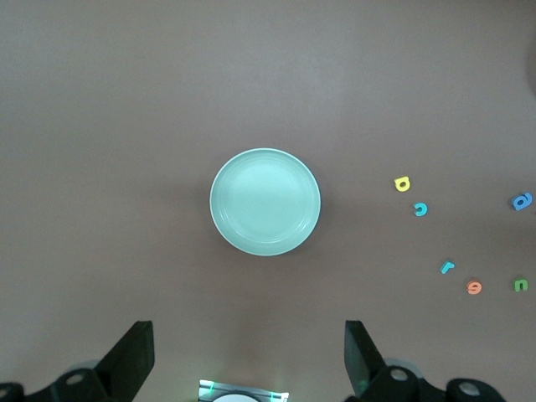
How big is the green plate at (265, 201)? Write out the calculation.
Real size ≈ 20.0 cm
Edges: (209, 202), (321, 202)
Size in the image = 321 − 209 = 112 px
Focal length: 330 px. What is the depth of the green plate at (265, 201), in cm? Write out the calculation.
Distance = focal length × real size / size in the image = 330 × 20.0 / 112 = 58.9 cm
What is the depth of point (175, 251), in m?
0.637
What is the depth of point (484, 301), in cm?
63.9
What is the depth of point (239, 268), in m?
0.640
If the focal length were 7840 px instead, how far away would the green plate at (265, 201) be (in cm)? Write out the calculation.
Distance = focal length × real size / size in the image = 7840 × 20.0 / 112 = 1400.0 cm
